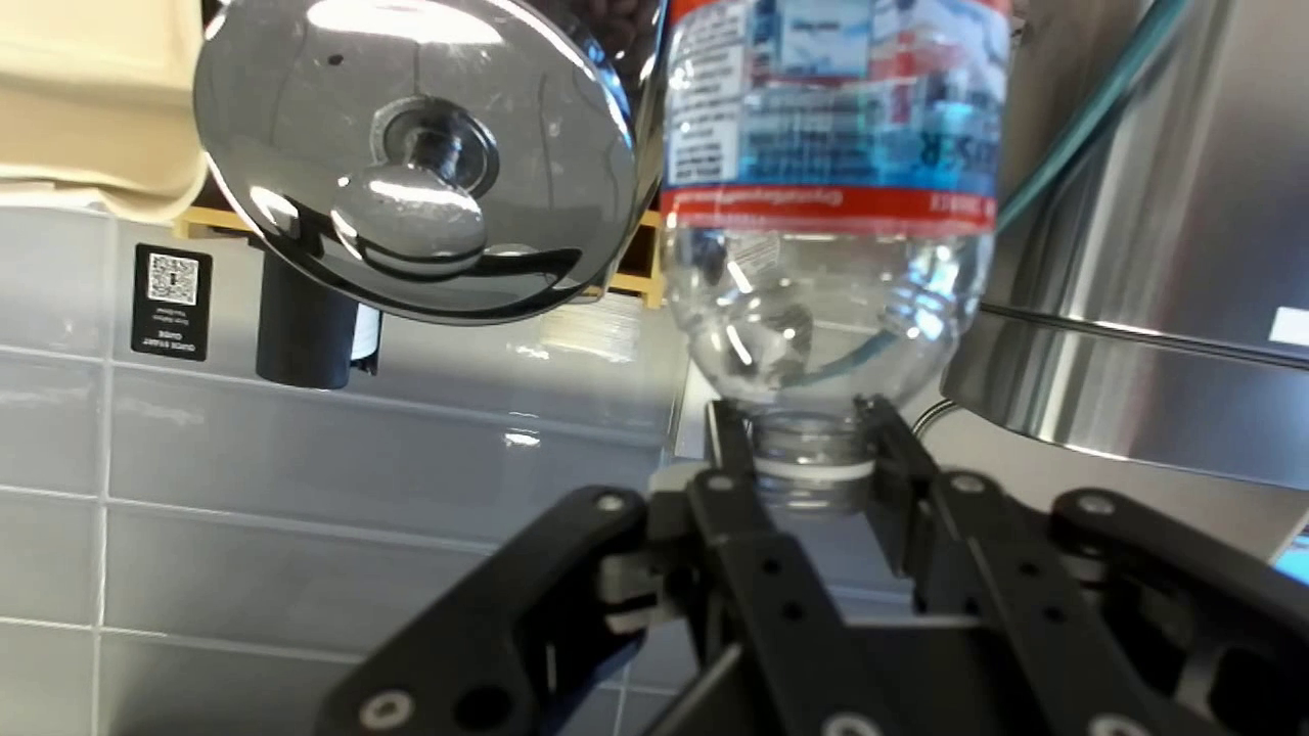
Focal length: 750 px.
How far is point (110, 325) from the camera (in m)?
0.513
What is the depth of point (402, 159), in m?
0.218
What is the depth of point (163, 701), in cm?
57.0
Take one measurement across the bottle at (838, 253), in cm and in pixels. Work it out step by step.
Real size ≈ 6.3 cm
Opposite edges: (660, 246), (988, 260)
Size in pixels = √((988 − 660)² + (260 − 246)²) = 328 px
